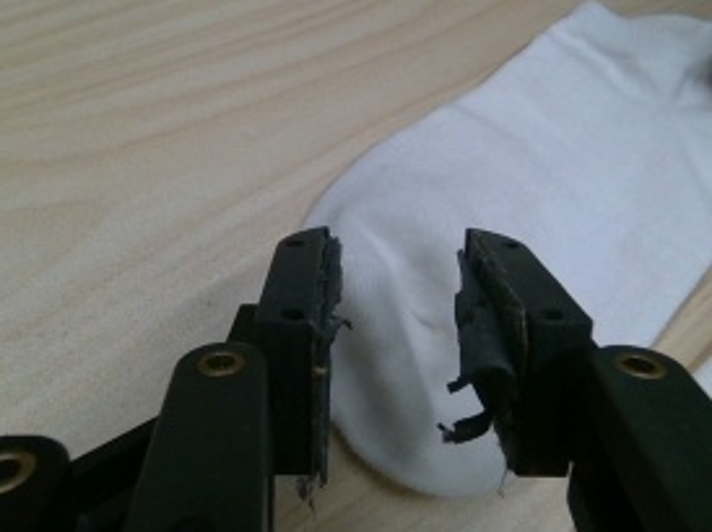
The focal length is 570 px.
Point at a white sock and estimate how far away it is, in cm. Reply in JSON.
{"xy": [593, 157], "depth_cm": 16.2}
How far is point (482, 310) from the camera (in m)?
0.09
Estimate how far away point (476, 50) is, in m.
0.18
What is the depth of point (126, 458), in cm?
6.4
